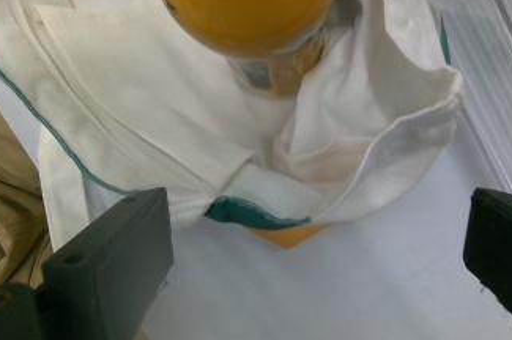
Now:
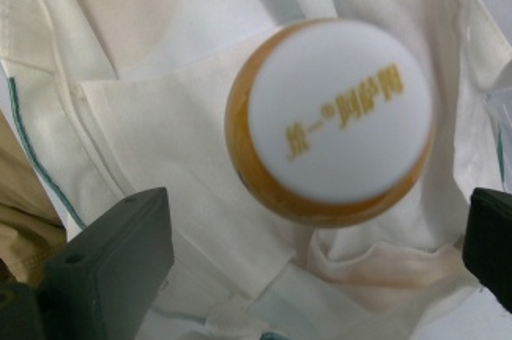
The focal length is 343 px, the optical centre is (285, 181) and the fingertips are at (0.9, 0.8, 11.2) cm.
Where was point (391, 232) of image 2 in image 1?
[345, 120]
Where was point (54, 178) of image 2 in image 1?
[12, 78]
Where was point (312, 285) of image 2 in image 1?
[274, 180]
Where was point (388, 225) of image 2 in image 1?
[340, 112]
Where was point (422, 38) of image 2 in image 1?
out of view
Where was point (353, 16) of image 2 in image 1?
out of view
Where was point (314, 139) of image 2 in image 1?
out of view
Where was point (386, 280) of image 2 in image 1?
[347, 174]
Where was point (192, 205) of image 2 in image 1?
[154, 115]
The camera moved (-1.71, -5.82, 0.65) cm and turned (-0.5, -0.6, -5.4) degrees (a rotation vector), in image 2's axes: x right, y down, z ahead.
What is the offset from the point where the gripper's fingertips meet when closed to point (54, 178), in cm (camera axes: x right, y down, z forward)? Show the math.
In image 1: (12, 78)
Lens distortion: small
Corrected for the turn = (12, 78) rotated by (0.5, 0.6, 5.4) degrees = (28, 51)
Parallax in y = 51 - 178 = -127 px
Pixels from centre = 51 - 181 = -130 px
Depth = (focal length × move down - pixels from centre × move ahead) / parallax = (343 × (-5.82) - (-130) × 0.65) / (-127) = (-1996.26 - (-84.5)) / (-127) = -1911.76 / (-127) = 15.1 cm
Right of the camera = (x - centre x) × depth / focal length = (54 - 285) × 15.1 / 343 = -10.2 cm
Down from the camera = (y - centre y) × depth / focal length = (178 - 181) × 15.1 / 343 = -0.1 cm
From the fingertips = (right, down, depth) - fingertips = (-10.2, -0.1, 15.1) - (0.9, 0.8, 11.2) = (-11.1, -0.9, 3.9) cm
Is that point where the fingertips would close? no
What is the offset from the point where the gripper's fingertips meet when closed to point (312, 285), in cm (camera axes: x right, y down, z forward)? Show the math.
In image 1: (274, 180)
Lens distortion: small
Corrected for the turn = (274, 180) rotated by (0.5, 0.6, 5.4) degrees = (278, 176)
Parallax in y = 176 - 285 = -109 px
Pixels from centre = 176 - 181 = -5 px
Depth = (focal length × move down - pixels from centre × move ahead) / parallax = (343 × (-5.82) - (-5) × 0.65) / (-109) = (-1996.26 - (-3.25)) / (-109) = -1993.01 / (-109) = 18.3 cm
Right of the camera = (x - centre x) × depth / focal length = (312 - 285) × 18.3 / 343 = 1.4 cm
Down from the camera = (y - centre y) × depth / focal length = (285 - 181) × 18.3 / 343 = 5.5 cm
From the fingertips = (right, down, depth) - fingertips = (1.4, 5.5, 18.3) - (0.9, 0.8, 11.2) = (0.5, 4.7, 7.1) cm
Is that point where the fingertips would close? no
